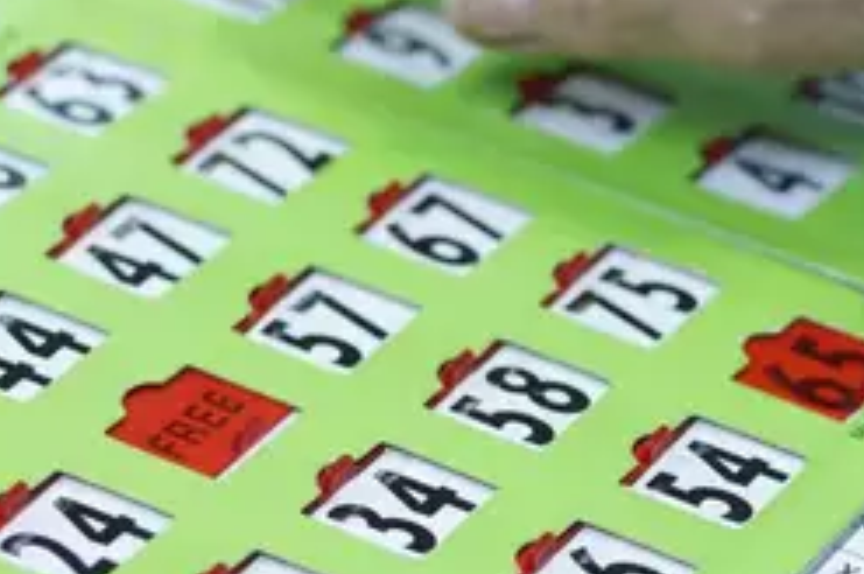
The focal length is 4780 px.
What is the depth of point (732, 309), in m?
0.580
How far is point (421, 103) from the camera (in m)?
0.610
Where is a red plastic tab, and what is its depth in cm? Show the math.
Position in the image: (201, 421)
Endpoints: (110, 432), (295, 414)
Apparent span = √((295 − 110)² + (432 − 414)²) = 186 px
Physical span ≈ 2.2 cm
Depth = focal length × physical span ÷ apparent span = 4780 × 2.2 ÷ 186 = 56.5 cm
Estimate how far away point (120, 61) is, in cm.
61.1
